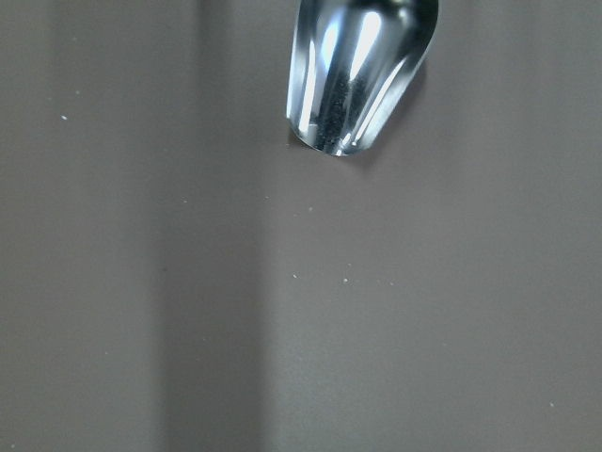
Q: What's the camera's distance to the spot at x=166, y=257? Round it.
A: 36 centimeters
Q: From this vantage point, how far off is the spot at x=157, y=306? Round it.
A: 36 centimeters
Q: Guess how far the spot at x=228, y=40 is from the lens. Round it.
A: 34 centimeters
Q: What's the distance from my viewpoint to the spot at x=235, y=385? Round it.
A: 36 centimeters
Q: How far does the camera sit from the spot at x=170, y=145? Round it.
A: 35 centimeters
Q: Along the viewing direction, how far away is the spot at x=537, y=290? Round it.
A: 34 centimeters
Q: I'd like the distance from the camera to the spot at x=33, y=299. Round it.
A: 36 centimeters
